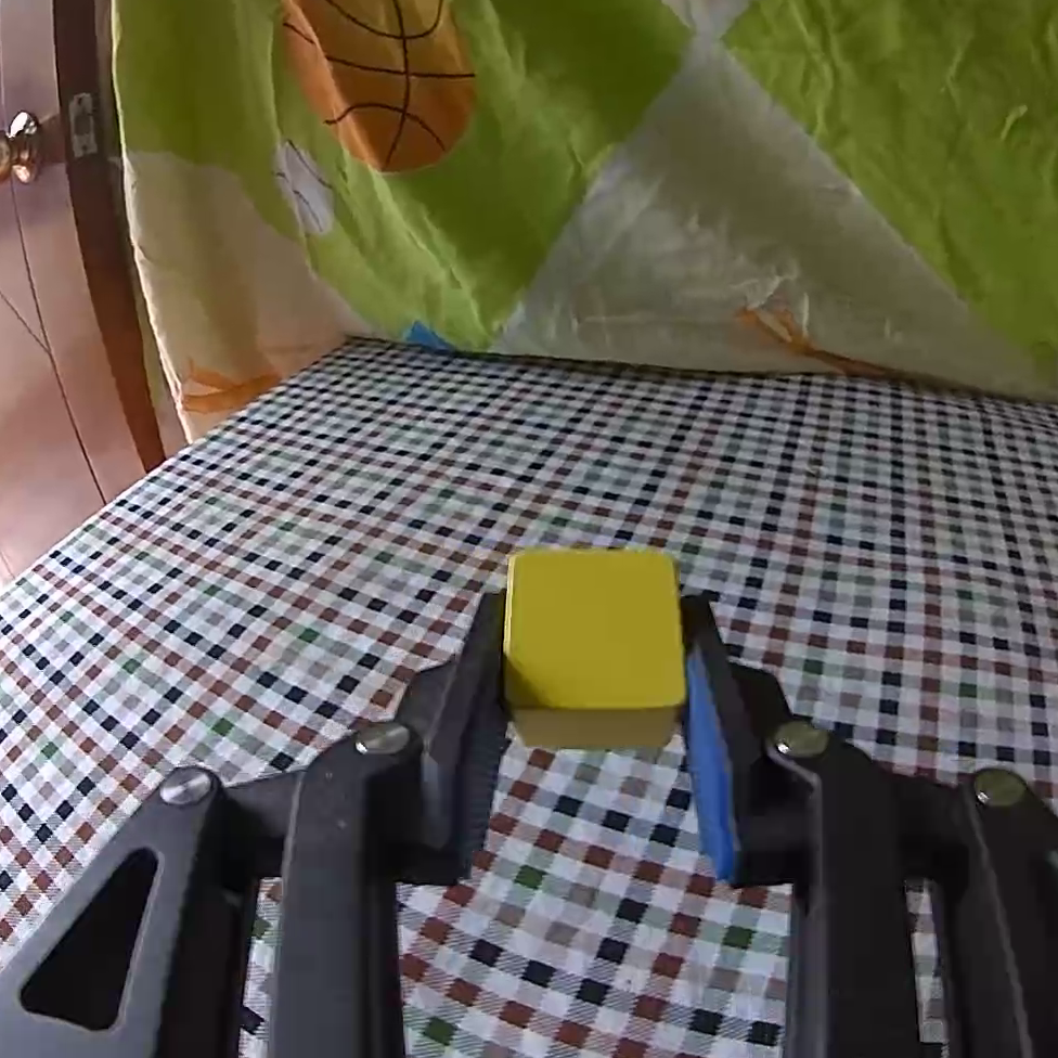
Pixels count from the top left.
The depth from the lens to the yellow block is 10.1 centimetres.
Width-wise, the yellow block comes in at 2.8 centimetres.
